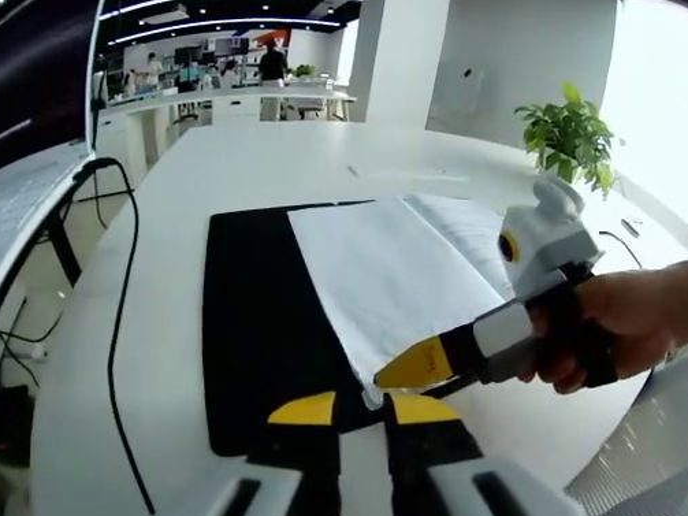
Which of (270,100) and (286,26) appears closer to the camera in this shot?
(270,100)

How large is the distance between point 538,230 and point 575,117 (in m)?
0.891

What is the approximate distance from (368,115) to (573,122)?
7.695 feet

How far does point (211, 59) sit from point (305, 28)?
266.7 centimetres

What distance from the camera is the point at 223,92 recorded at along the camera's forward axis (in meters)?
2.167

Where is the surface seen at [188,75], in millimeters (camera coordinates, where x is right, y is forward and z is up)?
(-2799, 3786, 3186)

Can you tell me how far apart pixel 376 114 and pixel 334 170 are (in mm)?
2534

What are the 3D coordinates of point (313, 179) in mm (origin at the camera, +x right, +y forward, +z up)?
(-55, 509, 141)

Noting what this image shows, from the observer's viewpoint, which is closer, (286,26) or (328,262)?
(328,262)

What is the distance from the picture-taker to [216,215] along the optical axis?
1.246 ft

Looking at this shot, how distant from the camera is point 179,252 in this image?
1.005 feet

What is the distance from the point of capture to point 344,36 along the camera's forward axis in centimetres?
516.1

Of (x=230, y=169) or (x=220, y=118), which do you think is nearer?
(x=230, y=169)

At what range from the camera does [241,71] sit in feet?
12.341

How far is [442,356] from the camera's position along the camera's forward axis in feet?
0.520

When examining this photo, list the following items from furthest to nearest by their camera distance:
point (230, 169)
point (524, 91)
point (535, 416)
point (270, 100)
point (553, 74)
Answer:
point (270, 100), point (524, 91), point (553, 74), point (230, 169), point (535, 416)

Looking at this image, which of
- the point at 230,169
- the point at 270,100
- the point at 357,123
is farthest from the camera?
the point at 270,100

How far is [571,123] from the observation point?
2.100 ft

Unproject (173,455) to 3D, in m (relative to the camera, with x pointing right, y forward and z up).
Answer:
(-0.118, 0.134, -0.130)

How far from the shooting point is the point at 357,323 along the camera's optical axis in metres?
0.247

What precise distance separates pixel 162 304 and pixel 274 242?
15.0 centimetres

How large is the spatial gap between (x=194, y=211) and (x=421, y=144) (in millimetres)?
752

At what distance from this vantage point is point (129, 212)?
37.4cm
